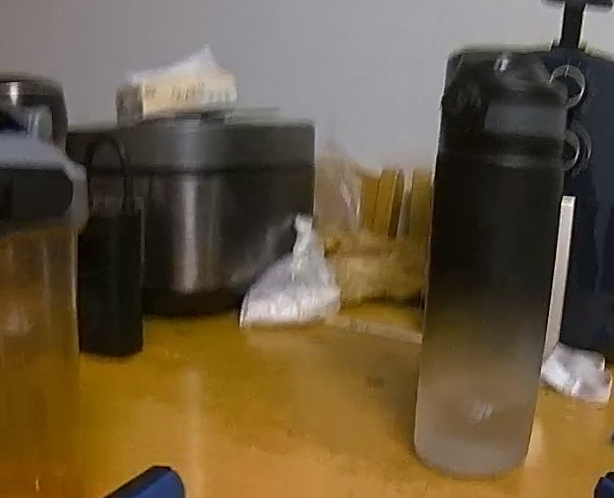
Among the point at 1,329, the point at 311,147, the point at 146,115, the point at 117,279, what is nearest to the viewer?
the point at 1,329

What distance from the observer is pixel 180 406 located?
0.454 metres

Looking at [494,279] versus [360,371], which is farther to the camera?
[360,371]

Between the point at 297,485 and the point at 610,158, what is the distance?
386mm

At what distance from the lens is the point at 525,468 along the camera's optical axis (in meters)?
0.367

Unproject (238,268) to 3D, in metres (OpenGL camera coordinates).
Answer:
(-0.072, -0.020, -0.673)

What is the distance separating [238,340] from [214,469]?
24.3 cm

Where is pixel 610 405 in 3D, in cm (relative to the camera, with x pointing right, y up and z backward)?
(23.9, -12.2, -46.1)

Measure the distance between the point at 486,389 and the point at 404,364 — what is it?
0.208m

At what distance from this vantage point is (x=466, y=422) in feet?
1.159

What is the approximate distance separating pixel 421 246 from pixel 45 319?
69.6 cm

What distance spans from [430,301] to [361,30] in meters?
0.788

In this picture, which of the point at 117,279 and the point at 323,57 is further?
the point at 323,57

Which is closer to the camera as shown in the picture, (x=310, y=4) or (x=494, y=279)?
(x=494, y=279)

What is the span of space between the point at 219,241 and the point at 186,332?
98mm

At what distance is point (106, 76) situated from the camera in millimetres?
1276

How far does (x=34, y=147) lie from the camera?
24.0cm

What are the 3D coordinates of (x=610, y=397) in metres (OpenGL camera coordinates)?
(0.248, -0.120, -0.477)

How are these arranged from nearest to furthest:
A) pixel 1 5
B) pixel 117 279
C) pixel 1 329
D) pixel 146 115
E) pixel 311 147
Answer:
pixel 1 329 < pixel 117 279 < pixel 146 115 < pixel 311 147 < pixel 1 5

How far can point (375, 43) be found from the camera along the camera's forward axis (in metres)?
1.039

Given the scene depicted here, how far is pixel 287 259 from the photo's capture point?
71.0 centimetres

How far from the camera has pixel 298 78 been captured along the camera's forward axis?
1.104 metres

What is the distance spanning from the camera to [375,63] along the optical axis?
3.425ft
